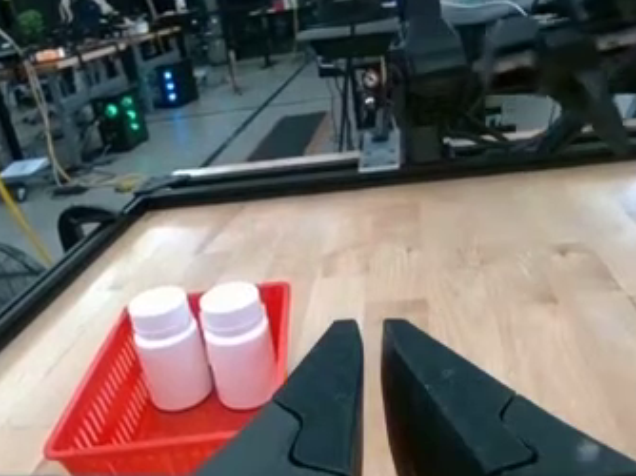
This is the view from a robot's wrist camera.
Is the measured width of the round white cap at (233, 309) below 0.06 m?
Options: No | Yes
Yes
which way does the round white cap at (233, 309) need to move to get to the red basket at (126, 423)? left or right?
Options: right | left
left
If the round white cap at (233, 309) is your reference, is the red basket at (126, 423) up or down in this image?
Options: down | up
down
